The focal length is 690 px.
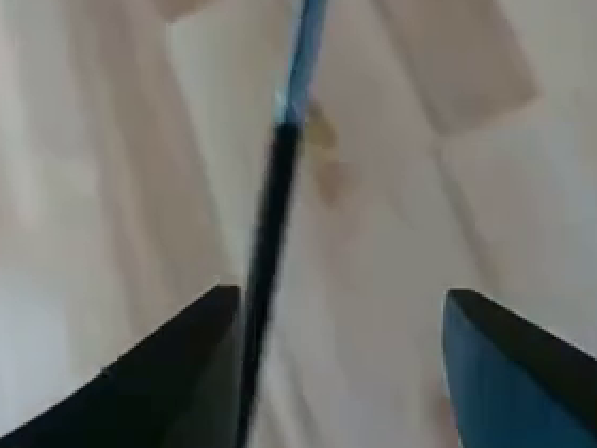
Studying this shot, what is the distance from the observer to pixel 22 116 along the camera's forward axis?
1.082 ft

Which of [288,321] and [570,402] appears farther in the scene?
[288,321]

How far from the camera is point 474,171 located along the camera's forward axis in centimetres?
24.0

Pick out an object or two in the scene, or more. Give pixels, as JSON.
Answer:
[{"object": "handle", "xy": [259, 276]}]

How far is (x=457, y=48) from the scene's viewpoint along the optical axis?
248mm

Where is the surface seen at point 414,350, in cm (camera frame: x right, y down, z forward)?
(4.0, 4.4, 24.0)

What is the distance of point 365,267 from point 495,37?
0.094 meters

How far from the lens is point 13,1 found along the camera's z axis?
34.4 cm

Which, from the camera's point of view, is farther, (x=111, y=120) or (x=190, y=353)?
(x=111, y=120)

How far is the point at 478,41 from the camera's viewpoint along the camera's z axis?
245 mm

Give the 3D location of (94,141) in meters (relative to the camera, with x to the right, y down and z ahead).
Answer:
(-0.092, -0.037, 0.310)

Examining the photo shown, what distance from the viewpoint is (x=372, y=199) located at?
0.253 m

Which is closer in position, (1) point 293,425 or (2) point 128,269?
(1) point 293,425

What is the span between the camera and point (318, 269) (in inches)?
10.16

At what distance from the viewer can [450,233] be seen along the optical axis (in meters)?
0.240

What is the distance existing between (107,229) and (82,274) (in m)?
0.023

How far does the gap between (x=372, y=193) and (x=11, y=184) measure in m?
0.179

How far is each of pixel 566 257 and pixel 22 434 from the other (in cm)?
19.8
